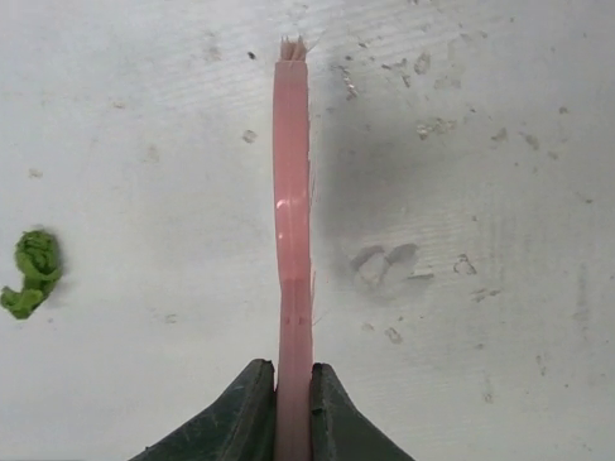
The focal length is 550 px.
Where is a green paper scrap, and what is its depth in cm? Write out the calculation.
Pixel: (34, 249)
Edges: (20, 318), (47, 233)
Apparent size = √((47 − 20)² + (318 − 233)²) = 89 px
Real size ≈ 5.6 cm
Distance from the camera = focal length × real size / apparent size = 550 × 5.6 / 89 = 34.6 cm
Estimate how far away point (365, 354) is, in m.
0.344
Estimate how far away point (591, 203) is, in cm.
29.3
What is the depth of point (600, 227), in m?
0.297
